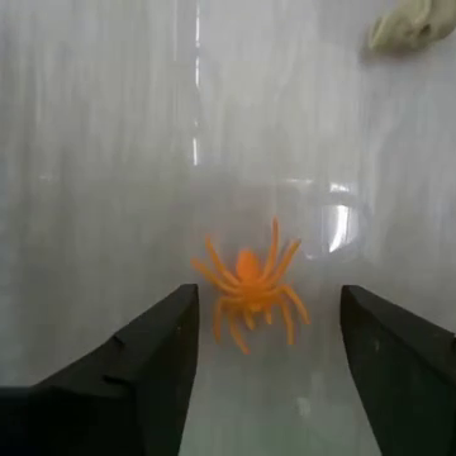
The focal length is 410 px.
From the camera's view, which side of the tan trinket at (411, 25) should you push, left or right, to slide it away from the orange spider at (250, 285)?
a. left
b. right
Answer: a. left
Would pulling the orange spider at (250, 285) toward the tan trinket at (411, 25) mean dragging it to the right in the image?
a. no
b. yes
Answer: b. yes
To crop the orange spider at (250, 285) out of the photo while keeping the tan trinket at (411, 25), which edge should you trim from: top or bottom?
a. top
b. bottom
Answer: b. bottom
